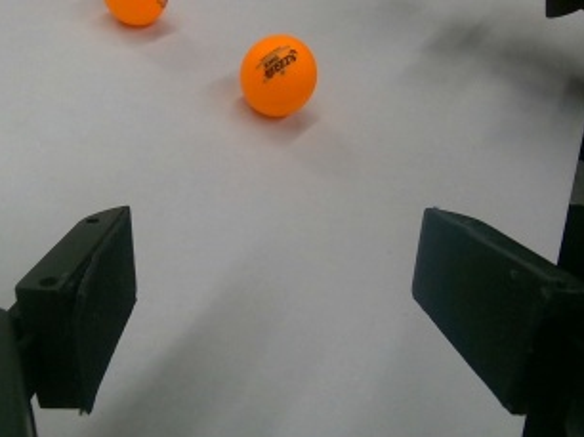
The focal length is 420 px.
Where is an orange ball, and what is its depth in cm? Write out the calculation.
Position in the image: (279, 67)
Edge pixels: (278, 35), (278, 115)
Span in the image = 115 - 35 = 80 px
Actual span ≈ 3.8 cm
Distance = focal length × actual span / span in the image = 420 × 3.8 / 80 = 19.9 cm
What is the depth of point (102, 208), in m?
0.171
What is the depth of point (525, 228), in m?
0.211
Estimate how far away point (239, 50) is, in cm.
26.4
